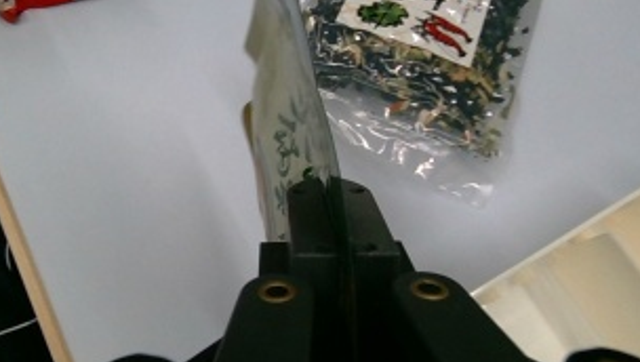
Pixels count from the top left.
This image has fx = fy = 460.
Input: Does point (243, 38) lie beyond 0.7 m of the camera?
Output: Nope
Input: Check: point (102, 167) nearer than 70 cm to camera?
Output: Yep
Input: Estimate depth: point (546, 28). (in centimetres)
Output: 37.6 cm
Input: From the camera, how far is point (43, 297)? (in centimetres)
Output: 27.1 cm
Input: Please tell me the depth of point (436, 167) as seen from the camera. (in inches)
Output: 12.3 in
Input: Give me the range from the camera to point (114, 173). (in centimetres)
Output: 30.0 cm
